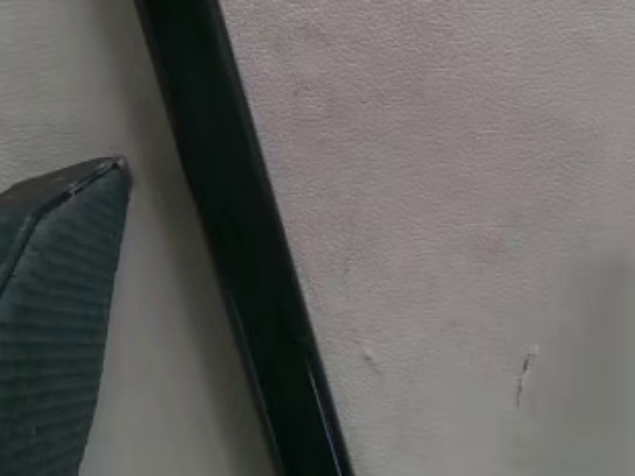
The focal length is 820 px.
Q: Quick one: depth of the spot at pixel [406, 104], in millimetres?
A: about 105 mm
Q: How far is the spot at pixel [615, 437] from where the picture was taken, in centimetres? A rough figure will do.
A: about 12 cm
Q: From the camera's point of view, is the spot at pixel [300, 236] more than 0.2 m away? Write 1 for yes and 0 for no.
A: 0
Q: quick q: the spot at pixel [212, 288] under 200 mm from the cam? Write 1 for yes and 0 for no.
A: 1
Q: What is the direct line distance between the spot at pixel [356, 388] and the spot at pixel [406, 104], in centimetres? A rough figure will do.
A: about 4 cm
